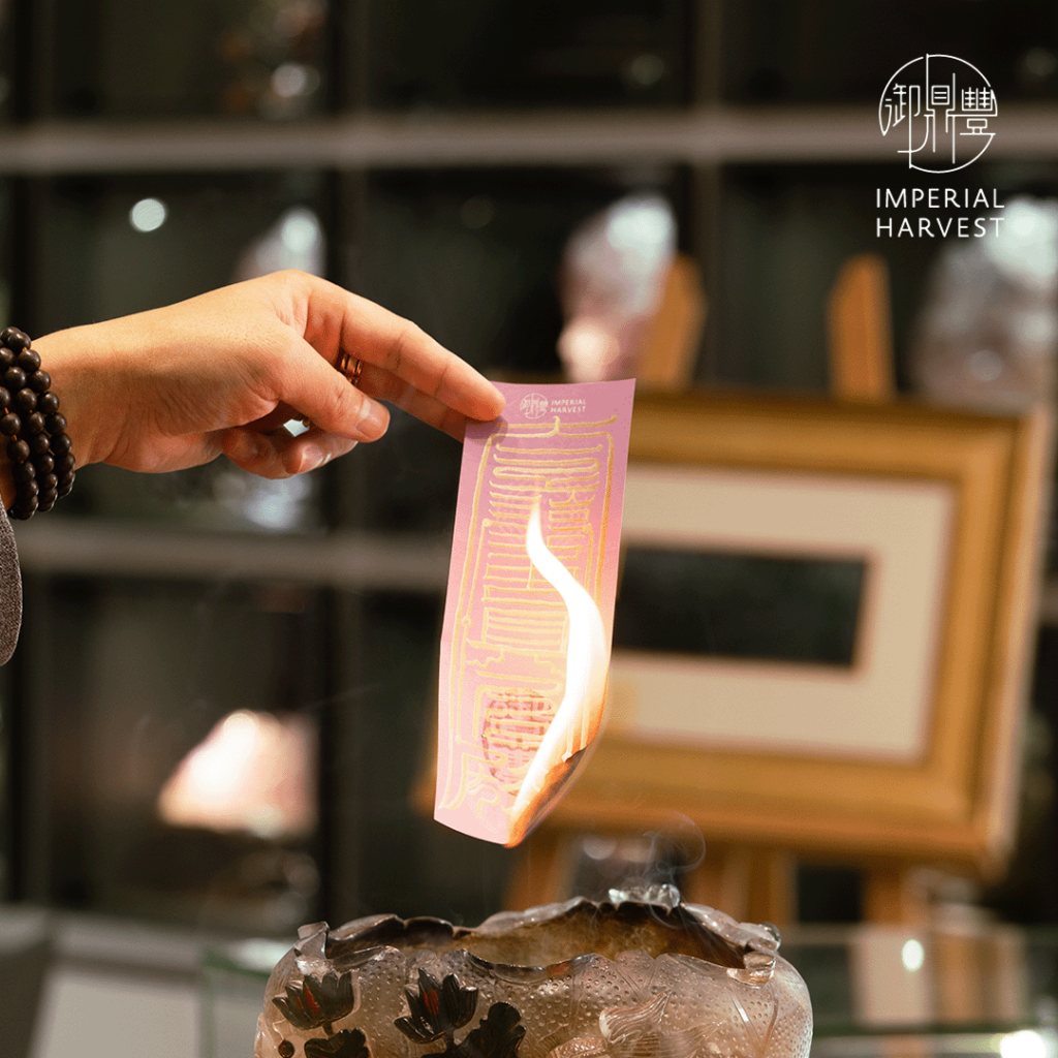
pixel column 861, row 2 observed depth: 59.2 in
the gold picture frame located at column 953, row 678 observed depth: 47.8 in
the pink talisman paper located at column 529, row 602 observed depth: 25.8 in
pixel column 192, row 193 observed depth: 67.5 in
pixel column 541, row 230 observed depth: 64.7 in
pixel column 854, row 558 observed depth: 48.8 in
